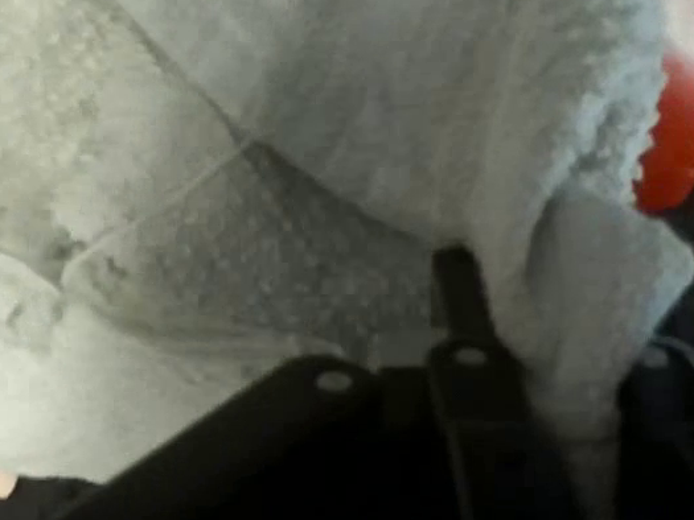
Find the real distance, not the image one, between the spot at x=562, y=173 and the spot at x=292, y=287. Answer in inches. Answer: Estimated: 2.3 in.
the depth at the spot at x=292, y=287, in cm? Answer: 18.1 cm.
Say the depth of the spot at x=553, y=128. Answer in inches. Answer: It's 5.7 in away.
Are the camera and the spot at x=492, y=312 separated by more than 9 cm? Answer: yes
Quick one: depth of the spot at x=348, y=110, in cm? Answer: It's roughly 17.3 cm from the lens.
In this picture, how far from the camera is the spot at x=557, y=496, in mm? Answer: Maybe 95 mm.
